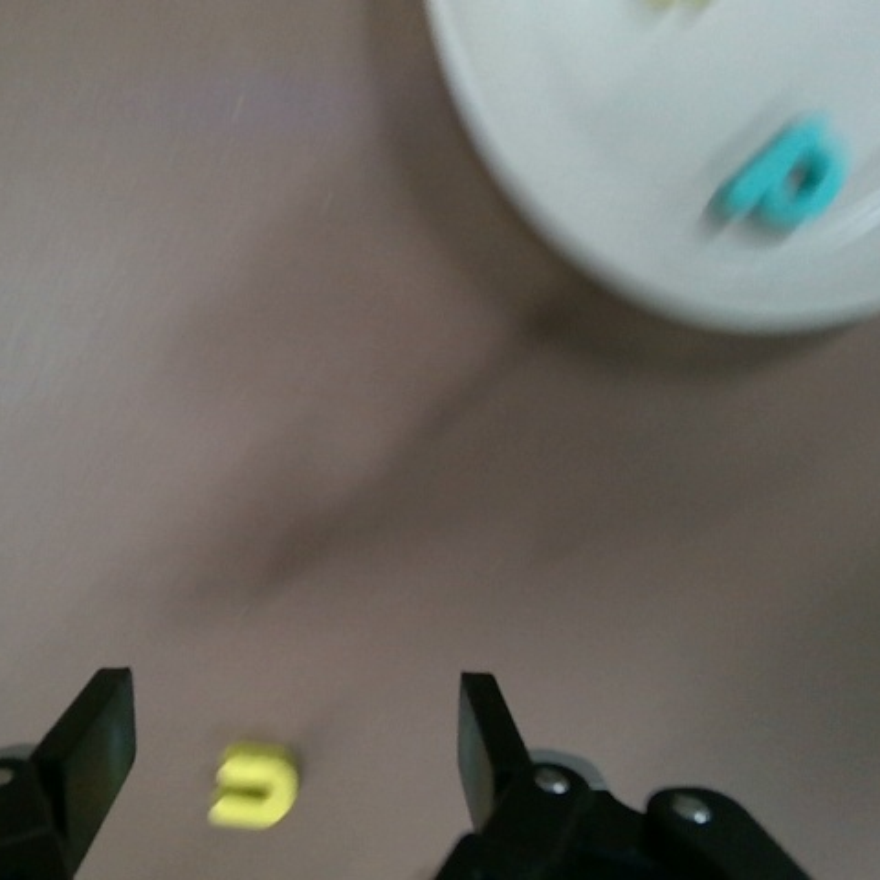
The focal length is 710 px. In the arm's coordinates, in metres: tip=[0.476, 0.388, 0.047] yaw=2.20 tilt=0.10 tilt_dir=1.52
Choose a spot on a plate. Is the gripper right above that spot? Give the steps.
Plate: pixel (613, 110)
Where the gripper would land: (296, 605)
Gap right in the image: about 0.089 m
Gap up in the image: about 0.141 m
Image right, in the arm's axes = (cos(yaw), sin(yaw)) = (cos(2.20), sin(2.20)) = (-0.589, 0.808)
Image up, in the arm's axes = (-sin(yaw), cos(yaw)) = (-0.808, -0.589)
Move = gap right * image right + gap up * image up = 0.089 * (-0.589, 0.808) + 0.141 * (-0.808, -0.589) = (-0.166, -0.011) m
New position = tip + move = (0.476, 0.388) + (-0.166, -0.011) = (0.310, 0.377) m
Length of the move = sqrt((-0.166)^2 + (-0.011)^2) = 0.166 m
Lined up (within 0.02 m)? 0.166 >= 0.02, so no
